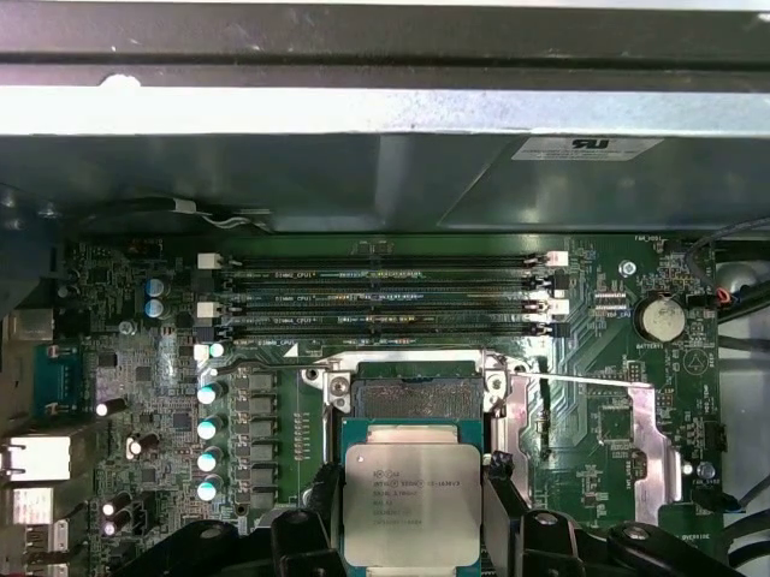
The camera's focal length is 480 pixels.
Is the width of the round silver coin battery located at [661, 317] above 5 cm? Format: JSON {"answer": false}
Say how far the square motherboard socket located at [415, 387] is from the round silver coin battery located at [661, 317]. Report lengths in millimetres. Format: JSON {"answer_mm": 117}
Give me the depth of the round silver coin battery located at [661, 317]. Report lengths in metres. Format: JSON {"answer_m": 0.216}
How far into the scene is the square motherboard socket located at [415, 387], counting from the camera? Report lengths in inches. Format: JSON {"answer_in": 8.4}
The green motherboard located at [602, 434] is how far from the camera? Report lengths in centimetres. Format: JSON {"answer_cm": 21.9}
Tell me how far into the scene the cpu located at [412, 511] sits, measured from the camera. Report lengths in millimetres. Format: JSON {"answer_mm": 148}
